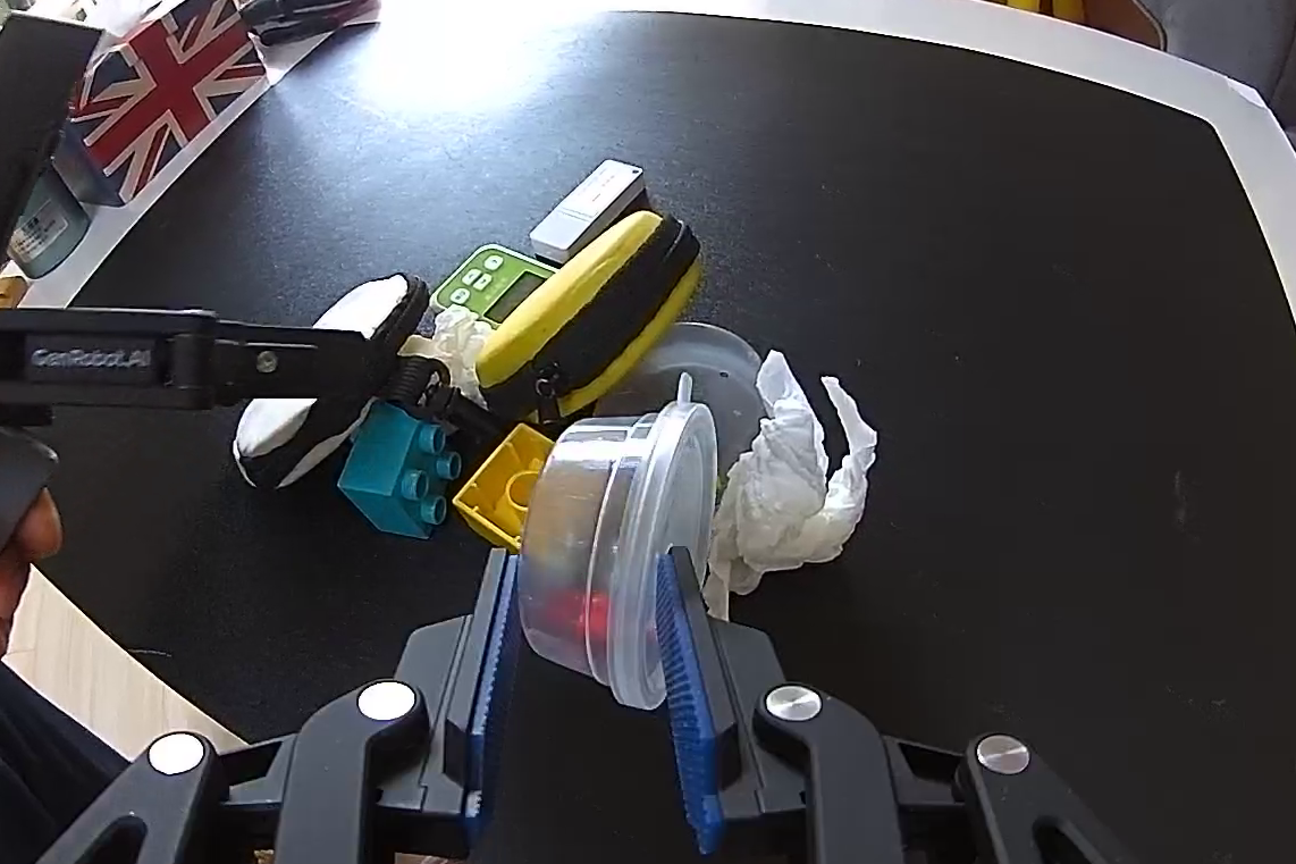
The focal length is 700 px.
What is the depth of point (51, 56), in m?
0.116
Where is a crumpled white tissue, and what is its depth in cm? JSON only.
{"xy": [794, 486], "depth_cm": 16.2}
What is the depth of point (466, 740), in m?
0.075
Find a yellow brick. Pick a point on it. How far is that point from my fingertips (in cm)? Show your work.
Where the fingertips would meet: pixel (588, 594), depth ≈ 12.9 cm
Yellow brick: pixel (503, 498), depth ≈ 19.5 cm
Ahead = object depth - fingertip depth = 19.5 - 12.9 = 6.6 cm
Right of the fingertips ≈ -2.3 cm
Down from the fingertips ≈ -0.9 cm
Distance = sqrt(ahead^2 + right^2 + down^2) = sqrt(6.6^2 + (-2.3)^2 + (-0.9)^2) = 7.0 cm
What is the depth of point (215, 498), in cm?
23.8
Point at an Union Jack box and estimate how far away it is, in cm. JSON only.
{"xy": [168, 90], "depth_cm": 39.8}
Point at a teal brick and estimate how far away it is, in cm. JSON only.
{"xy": [402, 470], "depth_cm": 19.3}
